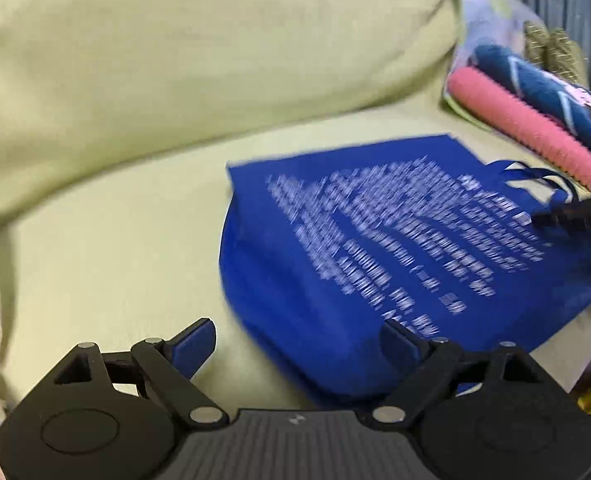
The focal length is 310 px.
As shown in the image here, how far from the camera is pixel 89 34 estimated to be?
0.300 meters

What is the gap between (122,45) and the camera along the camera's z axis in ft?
1.093

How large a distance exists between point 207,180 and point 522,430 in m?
0.388

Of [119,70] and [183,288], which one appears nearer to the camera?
[183,288]

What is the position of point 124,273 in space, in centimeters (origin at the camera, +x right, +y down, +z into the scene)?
(-16.2, 3.1, 26.0)

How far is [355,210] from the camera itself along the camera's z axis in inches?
11.41

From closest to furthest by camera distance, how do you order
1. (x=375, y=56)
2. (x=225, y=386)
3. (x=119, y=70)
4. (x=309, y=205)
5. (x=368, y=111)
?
1. (x=225, y=386)
2. (x=309, y=205)
3. (x=119, y=70)
4. (x=375, y=56)
5. (x=368, y=111)

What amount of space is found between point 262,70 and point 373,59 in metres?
0.215

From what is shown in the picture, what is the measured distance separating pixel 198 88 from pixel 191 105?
0.030 m

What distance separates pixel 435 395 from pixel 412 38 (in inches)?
25.69

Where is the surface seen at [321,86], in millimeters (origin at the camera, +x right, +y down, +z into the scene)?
(44, -268, 492)

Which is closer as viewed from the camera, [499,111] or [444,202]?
[444,202]

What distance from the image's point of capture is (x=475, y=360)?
0.080m

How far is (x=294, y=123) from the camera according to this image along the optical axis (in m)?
0.519

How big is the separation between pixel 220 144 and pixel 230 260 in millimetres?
268

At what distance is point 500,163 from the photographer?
0.402 metres

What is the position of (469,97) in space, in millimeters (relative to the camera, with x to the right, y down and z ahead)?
(416, -349, 604)

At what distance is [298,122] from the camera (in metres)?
0.519

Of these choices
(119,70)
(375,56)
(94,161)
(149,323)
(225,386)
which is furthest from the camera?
(375,56)

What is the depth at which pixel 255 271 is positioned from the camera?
245 mm

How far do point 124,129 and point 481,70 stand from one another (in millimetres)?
792

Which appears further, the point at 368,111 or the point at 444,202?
the point at 368,111

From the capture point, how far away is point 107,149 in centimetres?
41.6
